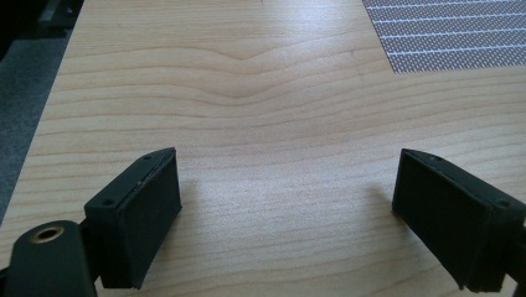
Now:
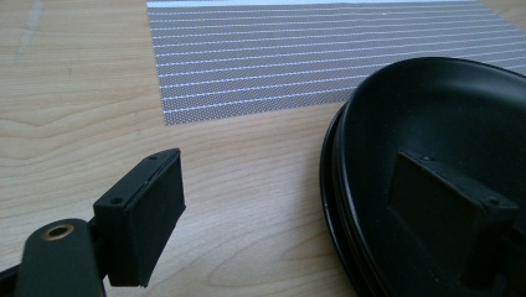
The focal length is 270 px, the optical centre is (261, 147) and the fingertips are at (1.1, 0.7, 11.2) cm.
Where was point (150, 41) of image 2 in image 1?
out of view
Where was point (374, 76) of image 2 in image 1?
out of view
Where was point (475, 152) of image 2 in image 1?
out of view
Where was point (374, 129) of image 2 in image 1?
out of view
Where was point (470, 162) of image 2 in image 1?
out of view
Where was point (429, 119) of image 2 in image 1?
out of view
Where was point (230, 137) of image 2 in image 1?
[488, 96]
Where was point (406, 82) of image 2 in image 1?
out of view
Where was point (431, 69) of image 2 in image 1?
out of view
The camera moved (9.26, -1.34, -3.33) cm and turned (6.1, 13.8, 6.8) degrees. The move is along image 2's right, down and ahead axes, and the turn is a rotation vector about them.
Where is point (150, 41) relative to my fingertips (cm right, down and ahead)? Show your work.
Same point in image 1: out of view, so can't triangulate
Depth ~ 22.9 cm
Right of the camera ~ -9.5 cm
Down from the camera ~ -9.2 cm
From the fingertips = (right, down, depth) - fingertips = (-9.5, -9.2, 22.9) - (1.1, 0.7, 11.2) = (-10.6, -9.9, 11.7) cm
If I closed now, would that point be between the fingertips? no
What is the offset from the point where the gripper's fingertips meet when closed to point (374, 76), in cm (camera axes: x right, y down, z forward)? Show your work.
Same point in image 1: out of view, so can't triangulate
Depth ~ 16.5 cm
Right of the camera = (x - centre x) * depth / focal length = (374 - 261) * 16.5 / 270 = 6.9 cm
Down from the camera = (y - centre y) * depth / focal length = (76 - 147) * 16.5 / 270 = -4.3 cm
From the fingertips = (right, down, depth) - fingertips = (6.9, -4.3, 16.5) - (1.1, 0.7, 11.2) = (5.8, -5.0, 5.3) cm
If I closed now, would that point be between the fingertips? no
